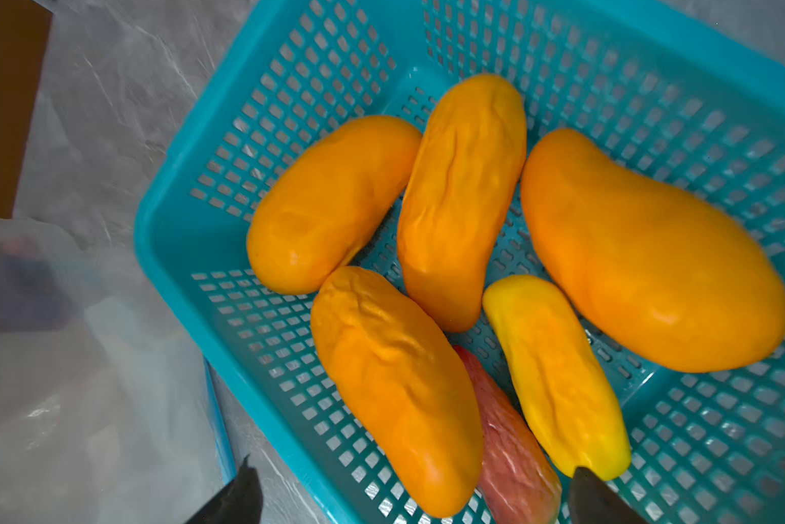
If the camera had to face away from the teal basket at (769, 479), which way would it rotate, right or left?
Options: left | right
left
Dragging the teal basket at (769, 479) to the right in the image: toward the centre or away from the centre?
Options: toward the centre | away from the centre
away from the centre
